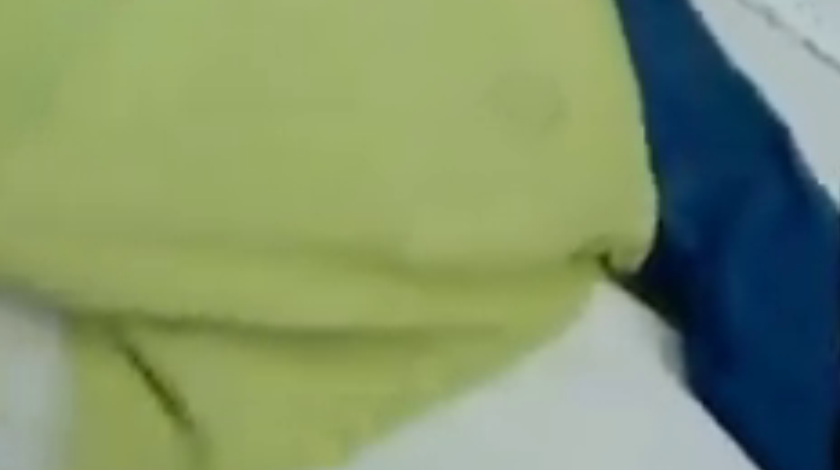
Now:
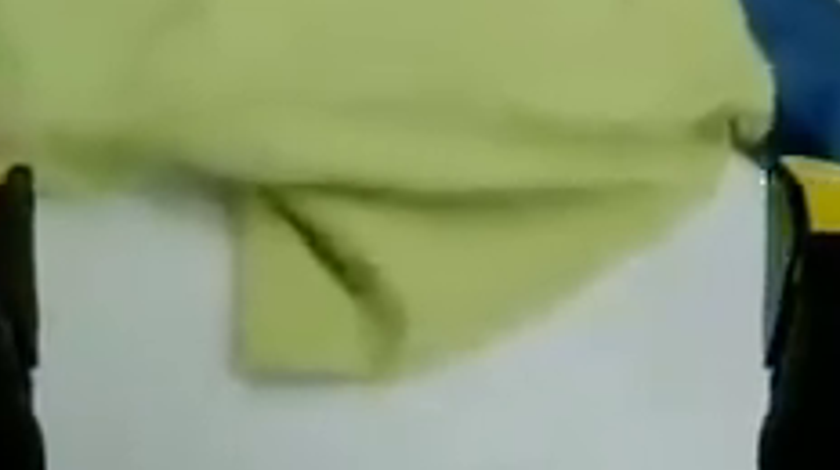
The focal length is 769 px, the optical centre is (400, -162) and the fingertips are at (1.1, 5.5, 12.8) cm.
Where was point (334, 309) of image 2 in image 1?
[165, 435]
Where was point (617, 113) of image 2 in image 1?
[481, 234]
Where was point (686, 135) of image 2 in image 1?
[552, 263]
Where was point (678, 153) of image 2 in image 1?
[541, 283]
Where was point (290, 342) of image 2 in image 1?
out of view
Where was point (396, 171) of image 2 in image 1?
[233, 300]
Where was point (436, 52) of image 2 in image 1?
[296, 158]
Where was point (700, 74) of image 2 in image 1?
[583, 186]
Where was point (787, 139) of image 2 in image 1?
[664, 268]
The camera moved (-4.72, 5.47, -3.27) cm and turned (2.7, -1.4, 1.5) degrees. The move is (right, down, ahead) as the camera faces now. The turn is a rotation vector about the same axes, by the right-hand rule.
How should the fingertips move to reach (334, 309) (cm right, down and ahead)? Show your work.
Same point in image 1: (165, 435)
Lens distortion: too large to triangulate
Depth ≈ 21.3 cm
Right of the camera ≈ -2.1 cm
Down from the camera ≈ 15.2 cm
From the fingertips = (right, down, depth) - fingertips = (-2.1, 15.2, 21.3) - (1.1, 5.5, 12.8) = (-3.2, 9.7, 8.5) cm
If I closed now, would that point be between the fingertips? no
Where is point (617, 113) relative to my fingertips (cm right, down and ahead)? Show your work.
Same point in image 1: (481, 234)
Lens distortion: too large to triangulate
Depth ≈ 30.0 cm
Right of the camera ≈ 9.1 cm
Down from the camera ≈ 11.6 cm
From the fingertips = (right, down, depth) - fingertips = (9.1, 11.6, 30.0) - (1.1, 5.5, 12.8) = (8.0, 6.1, 17.2) cm
If I closed now, would that point be between the fingertips? no
